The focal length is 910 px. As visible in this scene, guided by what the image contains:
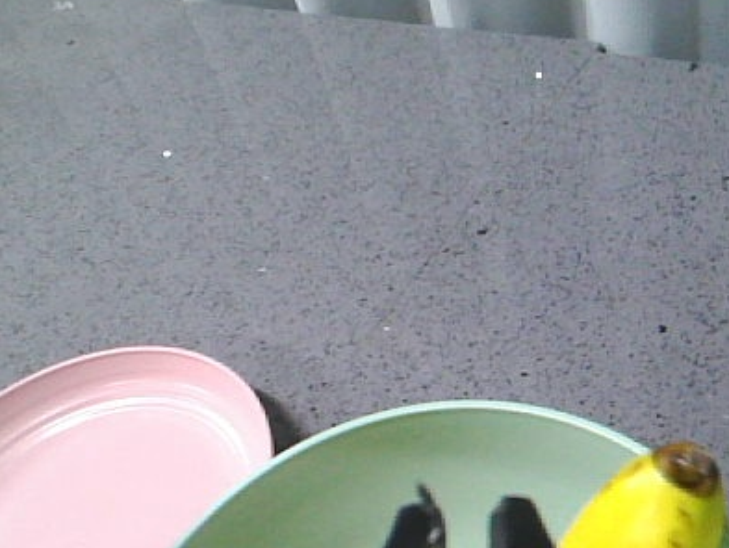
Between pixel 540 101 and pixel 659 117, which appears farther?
pixel 540 101

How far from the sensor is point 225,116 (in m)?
0.703

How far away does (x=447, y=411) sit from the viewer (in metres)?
0.298

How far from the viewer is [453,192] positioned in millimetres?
556

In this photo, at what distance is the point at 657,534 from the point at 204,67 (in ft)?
2.060

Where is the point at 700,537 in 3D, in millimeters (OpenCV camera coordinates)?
(88, 69, 229)

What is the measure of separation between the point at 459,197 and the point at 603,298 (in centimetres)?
12.9

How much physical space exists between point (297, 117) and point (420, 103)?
0.092 m

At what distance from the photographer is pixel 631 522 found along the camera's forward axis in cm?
23.4

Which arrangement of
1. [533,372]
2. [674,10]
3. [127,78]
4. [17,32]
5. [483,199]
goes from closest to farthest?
[533,372], [483,199], [674,10], [127,78], [17,32]

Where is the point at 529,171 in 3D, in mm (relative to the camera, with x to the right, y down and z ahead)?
(101, -62, 552)

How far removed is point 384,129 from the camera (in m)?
0.632

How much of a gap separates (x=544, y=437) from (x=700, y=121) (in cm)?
32.9

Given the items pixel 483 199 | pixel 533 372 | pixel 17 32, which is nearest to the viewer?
pixel 533 372

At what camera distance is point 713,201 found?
1.594 feet

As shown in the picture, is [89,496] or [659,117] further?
[659,117]

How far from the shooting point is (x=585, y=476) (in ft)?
0.918

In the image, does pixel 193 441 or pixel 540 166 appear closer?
pixel 193 441

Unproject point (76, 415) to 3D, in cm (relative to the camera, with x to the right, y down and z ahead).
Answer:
(-14.7, 7.3, 48.1)

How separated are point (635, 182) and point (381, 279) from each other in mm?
157

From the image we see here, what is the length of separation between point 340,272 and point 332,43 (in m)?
0.284

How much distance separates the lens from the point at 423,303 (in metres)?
0.488

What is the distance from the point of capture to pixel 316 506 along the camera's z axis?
0.312 m
